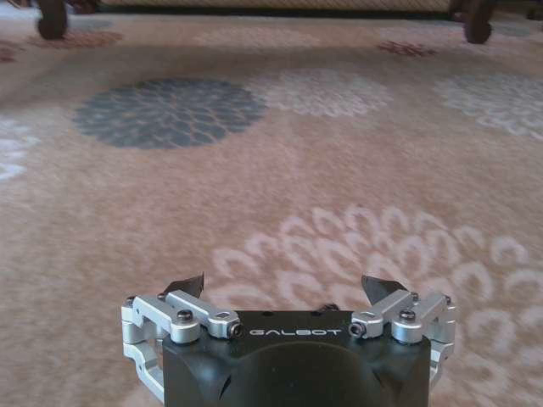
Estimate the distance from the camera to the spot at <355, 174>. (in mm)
491

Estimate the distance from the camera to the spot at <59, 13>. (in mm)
1079

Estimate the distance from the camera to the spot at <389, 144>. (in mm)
567

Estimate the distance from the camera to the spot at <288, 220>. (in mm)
404

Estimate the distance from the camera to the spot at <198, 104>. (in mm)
685

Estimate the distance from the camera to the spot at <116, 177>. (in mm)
467

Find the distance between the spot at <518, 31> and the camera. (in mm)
1444

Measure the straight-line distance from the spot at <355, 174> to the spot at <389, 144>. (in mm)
125

